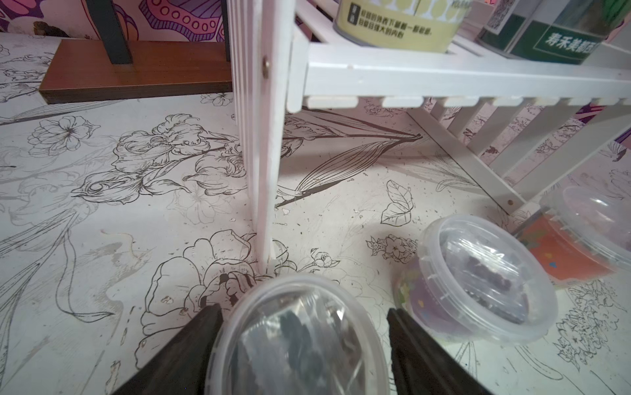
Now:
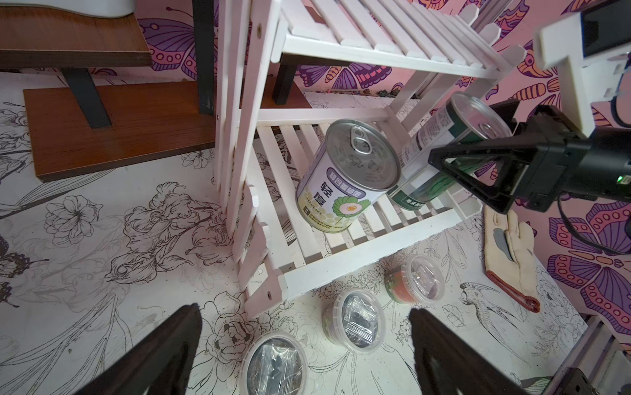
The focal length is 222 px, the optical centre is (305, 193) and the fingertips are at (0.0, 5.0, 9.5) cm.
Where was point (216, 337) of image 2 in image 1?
[204, 290]
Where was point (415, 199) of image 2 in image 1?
[574, 30]
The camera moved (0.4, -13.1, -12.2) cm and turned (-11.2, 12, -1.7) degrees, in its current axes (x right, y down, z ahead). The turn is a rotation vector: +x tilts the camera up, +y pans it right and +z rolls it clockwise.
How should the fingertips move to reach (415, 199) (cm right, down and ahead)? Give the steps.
Match in image 1: (574, 30)
Lens distortion: small
Corrected for the turn = (574, 30) rotated by (11.2, -12, 1.7) degrees = (515, 6)
Disparity in y = 6 − 199 = -193 px
Pixels from centre = 6 − 193 = -187 px
Depth = (focal length × move down − pixels from centre × move ahead) / disparity = (222 × (-13.1) − (-187) × (-12.2)) / (-193) = (-2908.2 − 2281.4) / (-193) = -5189.6 / (-193) = 26.9 cm
Right of the camera = (x − centre x) × depth / focal length = (415 − 305) × 26.9 / 222 = 13.3 cm
Down from the camera = (y − centre y) × depth / focal length = (199 − 193) × 26.9 / 222 = 0.7 cm
From the fingertips = (right, down, depth) − fingertips = (13.3, 0.7, 26.9) − (0.0, 5.0, 9.5) = (13.3, -4.3, 17.4) cm
Would the fingertips close on that exact spot? no
